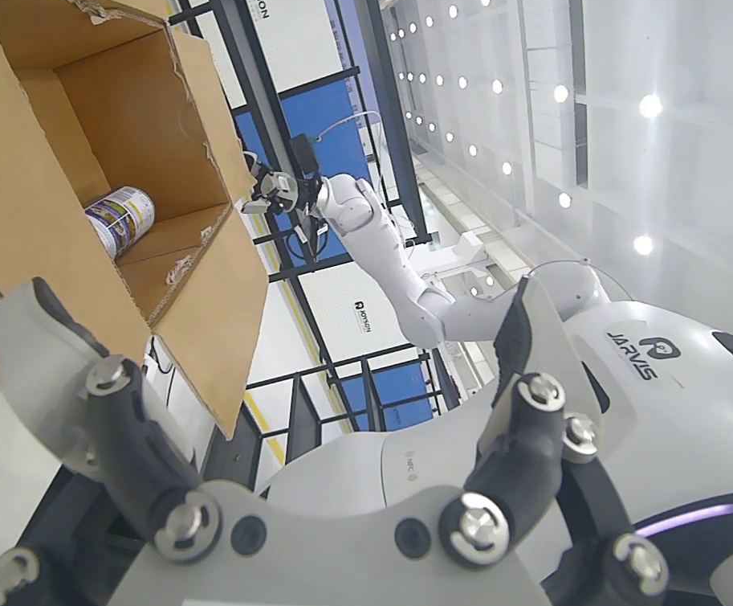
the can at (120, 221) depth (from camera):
39 cm
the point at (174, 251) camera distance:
37 cm
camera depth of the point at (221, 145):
50 cm
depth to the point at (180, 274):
33 cm
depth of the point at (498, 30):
499 cm
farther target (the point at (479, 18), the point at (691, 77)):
the point at (479, 18)
